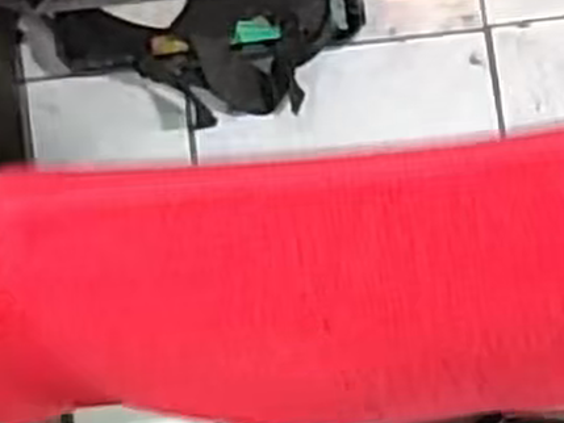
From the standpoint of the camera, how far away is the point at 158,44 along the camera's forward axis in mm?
1237

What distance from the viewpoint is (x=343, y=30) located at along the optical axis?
1.237 metres

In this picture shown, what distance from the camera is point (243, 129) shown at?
4.299 ft

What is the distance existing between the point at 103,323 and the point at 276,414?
0.069 meters

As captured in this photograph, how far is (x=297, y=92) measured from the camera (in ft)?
4.208

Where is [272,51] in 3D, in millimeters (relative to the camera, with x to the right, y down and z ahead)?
(-8, -193, 1241)

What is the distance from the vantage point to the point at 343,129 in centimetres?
130.5

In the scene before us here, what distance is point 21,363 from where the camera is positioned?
290 mm

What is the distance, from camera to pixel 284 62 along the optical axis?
1247mm

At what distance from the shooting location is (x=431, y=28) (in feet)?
4.338

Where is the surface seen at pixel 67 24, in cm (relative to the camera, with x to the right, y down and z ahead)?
(-24.2, -21.8, 123.4)

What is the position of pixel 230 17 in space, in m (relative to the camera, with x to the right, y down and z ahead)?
(-0.058, -0.232, 1.235)

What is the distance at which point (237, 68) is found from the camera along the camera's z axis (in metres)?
1.247
